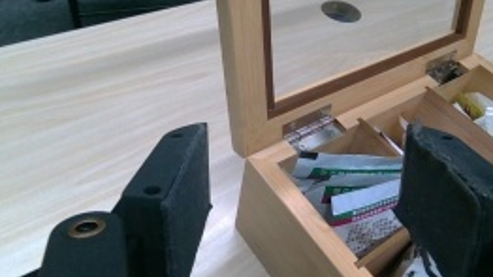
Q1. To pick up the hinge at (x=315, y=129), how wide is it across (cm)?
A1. about 2.0 cm

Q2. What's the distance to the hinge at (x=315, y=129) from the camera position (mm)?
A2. about 246 mm

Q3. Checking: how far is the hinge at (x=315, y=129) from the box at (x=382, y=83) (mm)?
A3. about 63 mm

